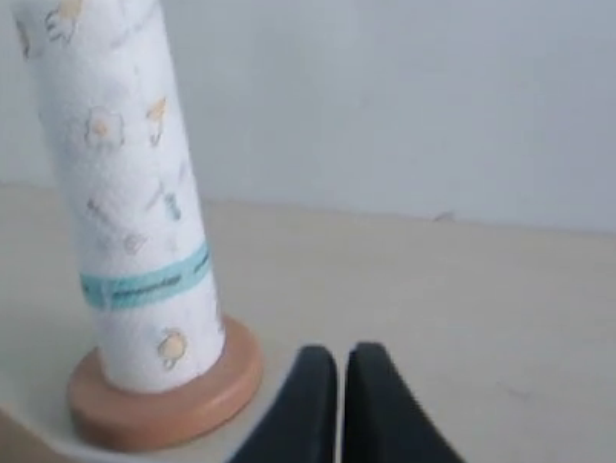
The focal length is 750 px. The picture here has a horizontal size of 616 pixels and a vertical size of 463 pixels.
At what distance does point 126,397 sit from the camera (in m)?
0.508

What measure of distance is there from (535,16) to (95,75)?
37.0 cm

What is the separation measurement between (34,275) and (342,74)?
0.353 metres

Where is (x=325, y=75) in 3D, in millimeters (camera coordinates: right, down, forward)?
(17, -151, 724)

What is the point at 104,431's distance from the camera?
0.495m

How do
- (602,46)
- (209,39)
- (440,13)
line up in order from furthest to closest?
(209,39) > (440,13) > (602,46)

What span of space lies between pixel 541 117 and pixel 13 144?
0.654m

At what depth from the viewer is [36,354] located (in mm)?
611

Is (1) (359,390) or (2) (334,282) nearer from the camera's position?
(1) (359,390)

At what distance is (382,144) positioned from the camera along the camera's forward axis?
730mm

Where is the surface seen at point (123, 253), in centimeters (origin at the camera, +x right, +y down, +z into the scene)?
(-11.3, 1.3, 47.2)

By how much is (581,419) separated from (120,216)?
1.004 feet

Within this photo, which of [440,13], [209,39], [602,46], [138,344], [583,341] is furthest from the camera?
[209,39]

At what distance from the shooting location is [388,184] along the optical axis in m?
0.747

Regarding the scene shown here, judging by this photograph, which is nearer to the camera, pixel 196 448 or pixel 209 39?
pixel 196 448

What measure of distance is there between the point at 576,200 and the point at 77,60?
448 mm

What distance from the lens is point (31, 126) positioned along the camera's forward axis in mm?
938

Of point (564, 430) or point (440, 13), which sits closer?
point (564, 430)

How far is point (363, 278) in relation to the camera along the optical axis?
2.152 ft

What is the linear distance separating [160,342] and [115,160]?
124 millimetres

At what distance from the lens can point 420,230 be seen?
730 millimetres

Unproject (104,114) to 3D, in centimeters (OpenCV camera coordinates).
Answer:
(-11.6, -6.7, 43.6)

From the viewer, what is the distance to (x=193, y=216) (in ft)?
1.615
